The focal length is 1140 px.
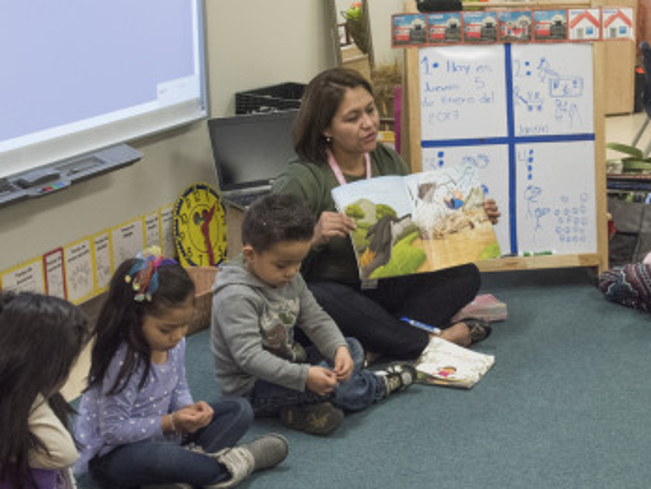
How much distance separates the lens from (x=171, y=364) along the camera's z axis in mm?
3083

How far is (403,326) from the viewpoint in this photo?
3976 mm

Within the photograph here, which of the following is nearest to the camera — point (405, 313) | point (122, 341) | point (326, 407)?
point (122, 341)

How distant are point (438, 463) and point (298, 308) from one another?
660 millimetres

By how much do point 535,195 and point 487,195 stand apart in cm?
22

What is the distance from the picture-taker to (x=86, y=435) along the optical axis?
3.08 meters

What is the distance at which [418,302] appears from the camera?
4127 mm

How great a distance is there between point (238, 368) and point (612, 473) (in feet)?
3.80

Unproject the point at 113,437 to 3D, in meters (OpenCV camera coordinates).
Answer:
(-0.55, 0.50, 3.07)

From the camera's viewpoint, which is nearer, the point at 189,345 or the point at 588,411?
the point at 588,411

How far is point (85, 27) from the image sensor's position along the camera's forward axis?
410 cm

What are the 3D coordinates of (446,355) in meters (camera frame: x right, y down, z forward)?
(0.42, 0.39, 3.97)

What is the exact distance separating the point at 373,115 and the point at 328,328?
78 cm

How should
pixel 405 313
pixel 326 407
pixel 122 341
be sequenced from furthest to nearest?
pixel 405 313
pixel 326 407
pixel 122 341

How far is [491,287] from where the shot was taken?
4.83m

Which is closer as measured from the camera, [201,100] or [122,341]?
[122,341]

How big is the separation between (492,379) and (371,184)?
787 millimetres

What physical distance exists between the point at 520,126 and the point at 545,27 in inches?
16.9

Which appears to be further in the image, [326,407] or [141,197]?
[141,197]

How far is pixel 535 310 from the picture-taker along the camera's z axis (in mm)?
4519

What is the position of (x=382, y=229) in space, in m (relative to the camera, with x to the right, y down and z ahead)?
(0.20, -0.05, 3.90)

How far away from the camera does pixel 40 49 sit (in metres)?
3.90

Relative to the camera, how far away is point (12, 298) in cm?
255
